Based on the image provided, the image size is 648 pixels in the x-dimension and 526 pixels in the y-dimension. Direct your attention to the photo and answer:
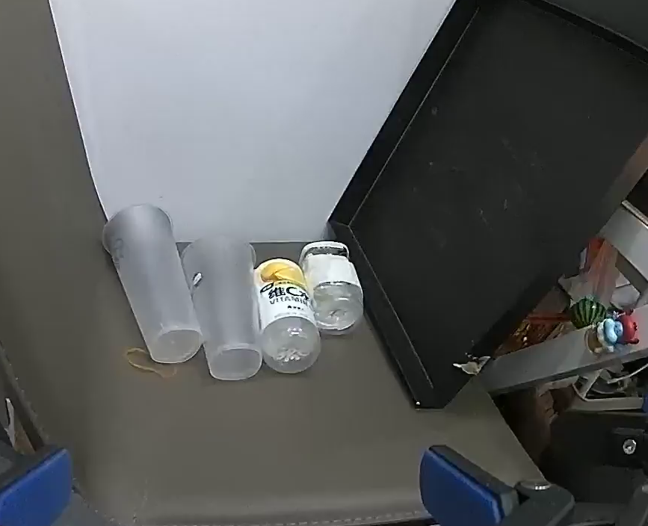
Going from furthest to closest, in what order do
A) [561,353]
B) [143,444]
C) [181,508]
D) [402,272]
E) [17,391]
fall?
[402,272] > [561,353] > [143,444] > [181,508] > [17,391]

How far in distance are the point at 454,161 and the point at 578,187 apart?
0.19m

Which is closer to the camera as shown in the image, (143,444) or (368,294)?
(143,444)

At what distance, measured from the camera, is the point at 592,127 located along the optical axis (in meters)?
0.47

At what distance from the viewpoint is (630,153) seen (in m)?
0.42

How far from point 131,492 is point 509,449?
1.234 ft

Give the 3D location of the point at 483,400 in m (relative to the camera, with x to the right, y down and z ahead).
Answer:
(0.181, 0.149, 0.592)

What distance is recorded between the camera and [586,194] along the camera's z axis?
0.47m

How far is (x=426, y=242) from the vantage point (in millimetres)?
653

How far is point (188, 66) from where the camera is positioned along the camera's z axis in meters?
0.63

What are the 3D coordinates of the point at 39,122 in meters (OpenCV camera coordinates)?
(-0.232, -0.123, 0.412)

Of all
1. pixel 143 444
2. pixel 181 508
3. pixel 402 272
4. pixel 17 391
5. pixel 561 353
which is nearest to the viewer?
pixel 17 391

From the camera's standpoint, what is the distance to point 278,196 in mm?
755

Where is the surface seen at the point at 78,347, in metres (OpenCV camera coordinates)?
(-0.195, 0.065, 0.409)

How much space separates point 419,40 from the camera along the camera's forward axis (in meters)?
0.68

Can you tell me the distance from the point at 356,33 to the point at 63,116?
1.195 ft

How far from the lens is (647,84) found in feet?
1.37

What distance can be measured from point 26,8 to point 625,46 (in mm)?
540

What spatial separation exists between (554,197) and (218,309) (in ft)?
1.13

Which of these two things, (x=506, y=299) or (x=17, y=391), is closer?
(x=17, y=391)

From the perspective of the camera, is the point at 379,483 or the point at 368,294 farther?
the point at 368,294

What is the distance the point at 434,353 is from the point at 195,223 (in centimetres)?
36.5

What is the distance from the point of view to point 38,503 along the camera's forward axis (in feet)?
0.32
